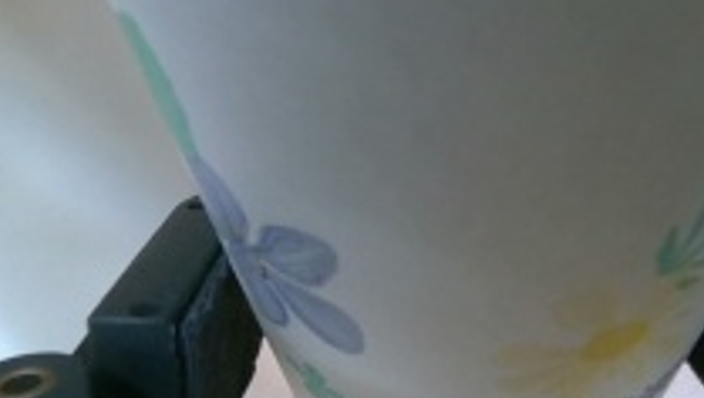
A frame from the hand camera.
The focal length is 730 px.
How far does the paper cup located at (500,112) lie from the point of view of this shot? (Unit: centimetres) Tell me briefly. Answer: 4.1 cm, roughly.
Say which is nearer to the lens: the point at (119,305) or the point at (685,372). Tell me briefly. Answer: The point at (119,305) is closer.
Camera-to-point at (52,160) range? (Unit: centimetres) Tell me briefly. Answer: About 19.0 cm.
Need depth of the point at (92,210) from the camera. (Unit: centimetres) Tell me briefly. Answer: It's roughly 18.2 cm from the lens.
Please identify which of the point at (264,210) and the point at (186,241) is nearest the camera. Tell me briefly. Answer: I'd say the point at (264,210).
depth from camera for the point at (156,311)
(Unit: centimetres) Tell me briefly. Answer: Approximately 7.2 cm.
